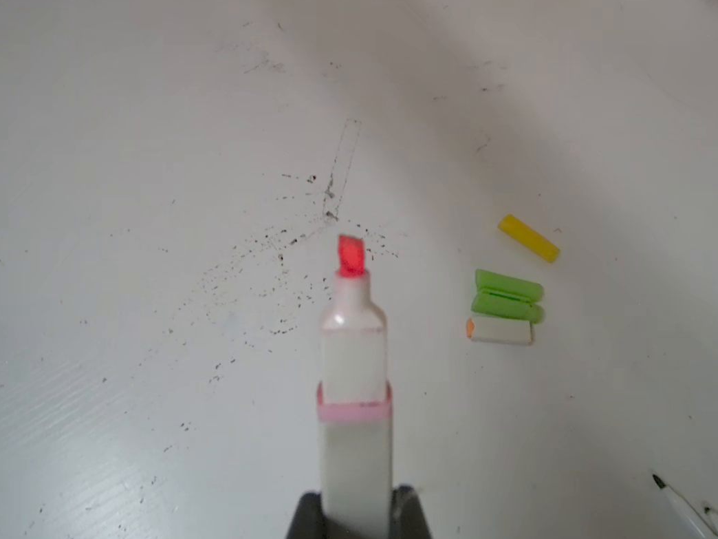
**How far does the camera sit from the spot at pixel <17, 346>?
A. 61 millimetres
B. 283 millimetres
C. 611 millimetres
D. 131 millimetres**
B

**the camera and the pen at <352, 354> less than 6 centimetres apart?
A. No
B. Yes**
A

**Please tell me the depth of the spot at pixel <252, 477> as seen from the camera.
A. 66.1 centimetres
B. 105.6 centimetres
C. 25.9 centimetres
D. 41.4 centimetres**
C

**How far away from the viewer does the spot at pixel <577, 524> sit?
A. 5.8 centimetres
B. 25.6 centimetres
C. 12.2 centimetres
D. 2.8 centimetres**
B

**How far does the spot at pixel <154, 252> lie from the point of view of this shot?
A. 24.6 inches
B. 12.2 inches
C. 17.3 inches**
B

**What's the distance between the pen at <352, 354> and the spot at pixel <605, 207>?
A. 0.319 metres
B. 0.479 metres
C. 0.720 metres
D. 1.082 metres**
A

